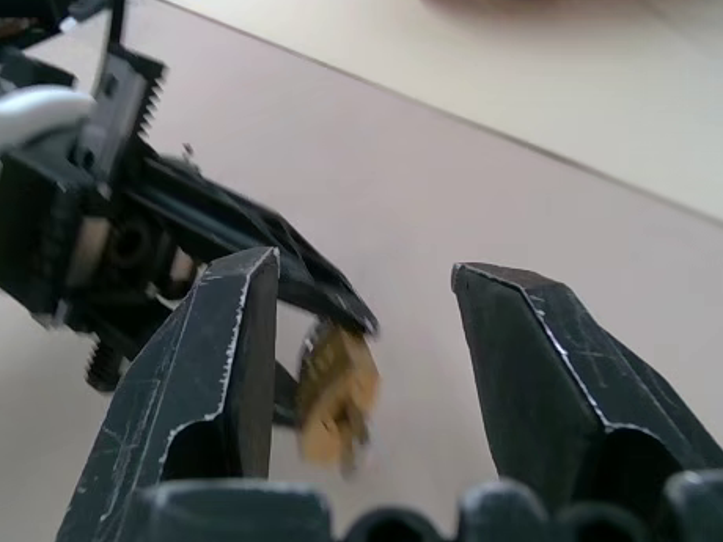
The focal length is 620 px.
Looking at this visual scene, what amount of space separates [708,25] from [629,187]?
0.151 metres

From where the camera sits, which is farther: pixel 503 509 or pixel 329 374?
pixel 329 374

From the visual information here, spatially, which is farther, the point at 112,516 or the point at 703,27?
the point at 703,27

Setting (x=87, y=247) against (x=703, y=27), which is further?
(x=703, y=27)

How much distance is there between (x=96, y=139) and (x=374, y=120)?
0.249 m

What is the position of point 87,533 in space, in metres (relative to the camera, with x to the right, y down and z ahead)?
(-0.028, 0.026, 0.062)

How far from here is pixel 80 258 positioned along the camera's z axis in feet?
0.467

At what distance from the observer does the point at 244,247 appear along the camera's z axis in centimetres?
14.6

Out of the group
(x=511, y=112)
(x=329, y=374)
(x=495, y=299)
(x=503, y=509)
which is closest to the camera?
(x=503, y=509)

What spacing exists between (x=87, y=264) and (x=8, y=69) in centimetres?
8.4

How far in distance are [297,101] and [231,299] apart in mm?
350

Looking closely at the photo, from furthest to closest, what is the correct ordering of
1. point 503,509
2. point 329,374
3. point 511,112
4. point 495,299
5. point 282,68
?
1. point 282,68
2. point 511,112
3. point 329,374
4. point 495,299
5. point 503,509

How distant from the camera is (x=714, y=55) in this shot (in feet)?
1.164

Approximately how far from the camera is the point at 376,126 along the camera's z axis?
0.370 meters

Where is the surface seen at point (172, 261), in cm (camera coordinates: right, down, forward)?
(-5.1, -0.3, 16.6)

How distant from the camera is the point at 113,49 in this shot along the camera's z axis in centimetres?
14.2

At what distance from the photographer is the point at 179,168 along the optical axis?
0.152 metres

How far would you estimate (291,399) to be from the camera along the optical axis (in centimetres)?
15.2

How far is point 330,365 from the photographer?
0.137 m

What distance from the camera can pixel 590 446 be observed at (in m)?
0.067

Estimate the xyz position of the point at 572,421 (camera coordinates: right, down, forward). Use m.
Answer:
(0.023, 0.016, 0.070)

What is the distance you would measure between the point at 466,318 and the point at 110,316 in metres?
0.087

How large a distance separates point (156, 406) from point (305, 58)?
0.416 m
